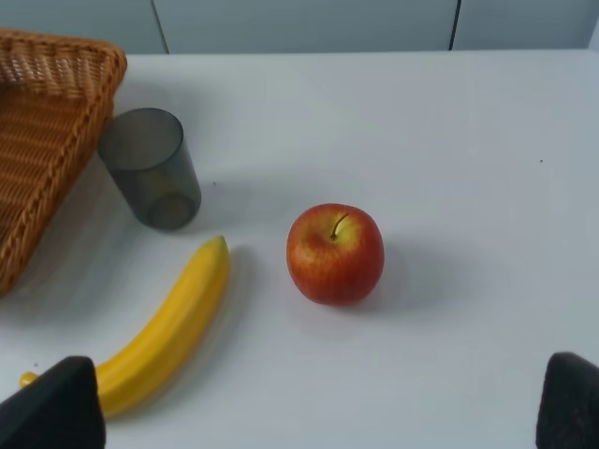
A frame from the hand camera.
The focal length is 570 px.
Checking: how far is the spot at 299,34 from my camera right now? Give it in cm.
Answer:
71.8 cm from the camera.
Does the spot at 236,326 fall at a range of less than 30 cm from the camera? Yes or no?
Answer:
no
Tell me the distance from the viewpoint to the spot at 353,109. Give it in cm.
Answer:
Close to 60.0 cm.
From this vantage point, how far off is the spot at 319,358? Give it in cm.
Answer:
45.2 cm, roughly.
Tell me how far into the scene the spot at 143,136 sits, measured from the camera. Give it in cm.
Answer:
I'd estimate 48.8 cm.
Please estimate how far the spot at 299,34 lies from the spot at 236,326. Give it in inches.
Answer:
Roughly 16.2 in.
